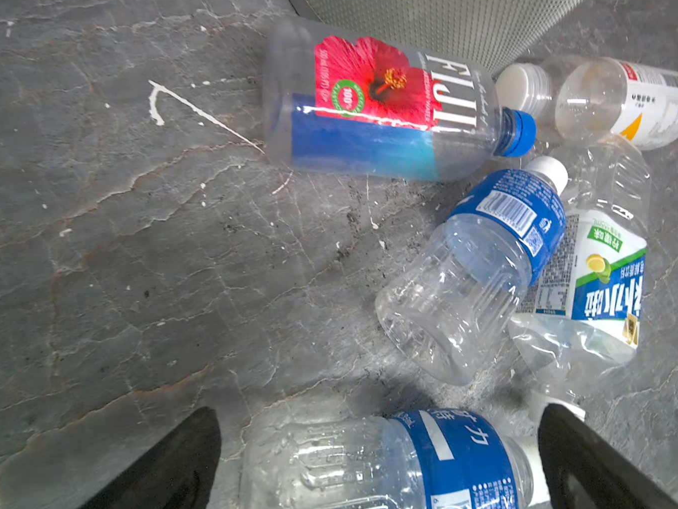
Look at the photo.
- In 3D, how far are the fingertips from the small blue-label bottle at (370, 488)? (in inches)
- 2.3 inches
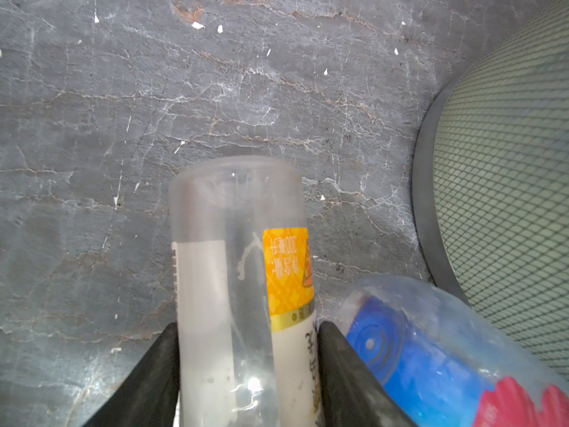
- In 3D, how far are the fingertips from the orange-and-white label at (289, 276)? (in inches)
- 1.5 inches
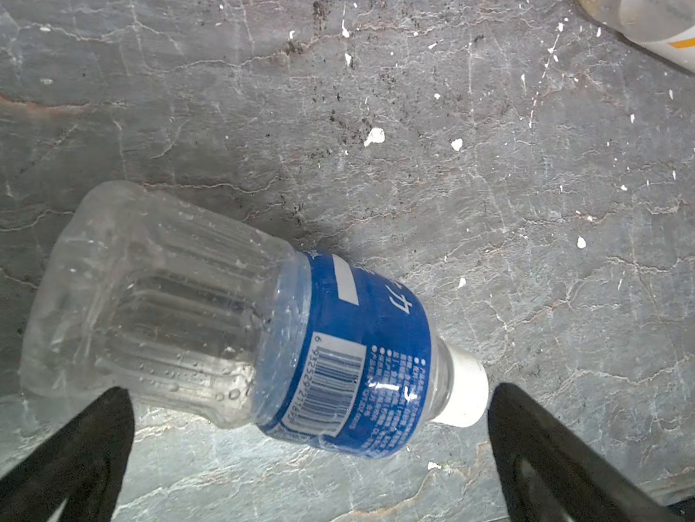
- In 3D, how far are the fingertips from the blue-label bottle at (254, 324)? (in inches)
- 1.1 inches
